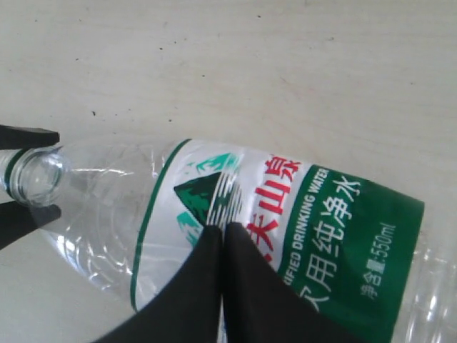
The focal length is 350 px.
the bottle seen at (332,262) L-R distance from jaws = right 3.1 centimetres
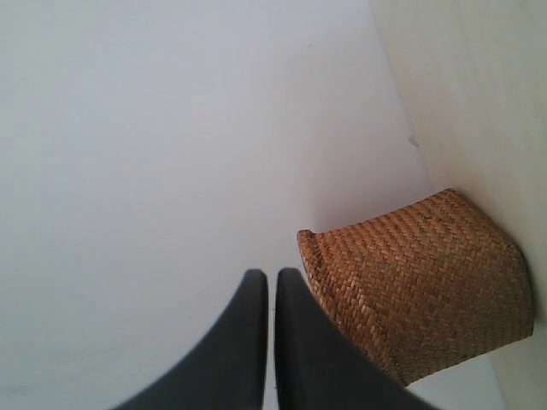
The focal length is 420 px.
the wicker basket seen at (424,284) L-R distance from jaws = right 18.3 centimetres
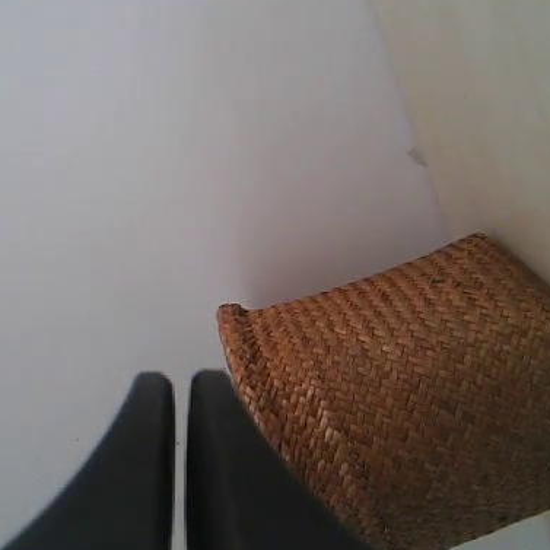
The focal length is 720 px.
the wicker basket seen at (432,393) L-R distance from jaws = right 17.8 centimetres
